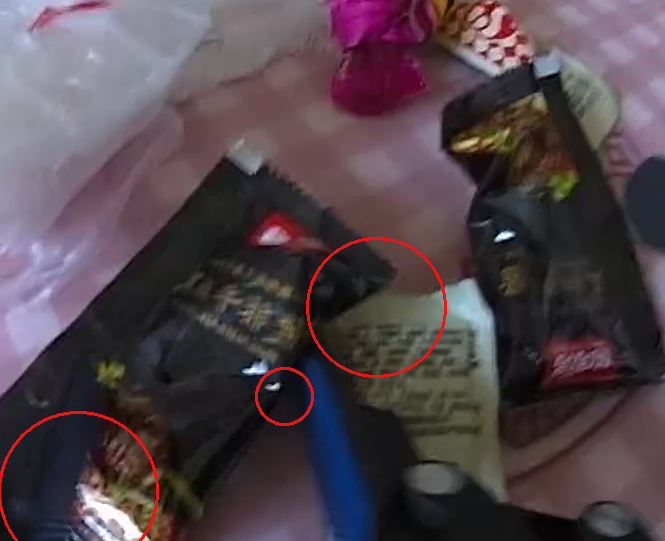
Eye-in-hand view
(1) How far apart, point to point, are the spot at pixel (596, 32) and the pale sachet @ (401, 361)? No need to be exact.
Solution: 16cm
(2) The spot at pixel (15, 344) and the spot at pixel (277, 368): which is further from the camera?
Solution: The spot at pixel (15, 344)
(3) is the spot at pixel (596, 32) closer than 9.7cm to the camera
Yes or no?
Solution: No
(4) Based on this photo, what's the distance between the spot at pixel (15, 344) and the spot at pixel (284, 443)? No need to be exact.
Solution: 7cm
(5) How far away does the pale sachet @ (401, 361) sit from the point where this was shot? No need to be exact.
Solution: 13cm
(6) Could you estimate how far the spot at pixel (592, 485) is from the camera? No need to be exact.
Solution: 12cm
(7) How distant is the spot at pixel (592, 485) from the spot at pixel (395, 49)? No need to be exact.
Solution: 13cm
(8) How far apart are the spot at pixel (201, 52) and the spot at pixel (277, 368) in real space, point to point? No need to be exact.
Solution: 12cm
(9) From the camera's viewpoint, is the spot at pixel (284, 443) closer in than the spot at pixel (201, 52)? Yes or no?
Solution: Yes
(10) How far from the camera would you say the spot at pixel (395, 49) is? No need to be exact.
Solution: 17cm
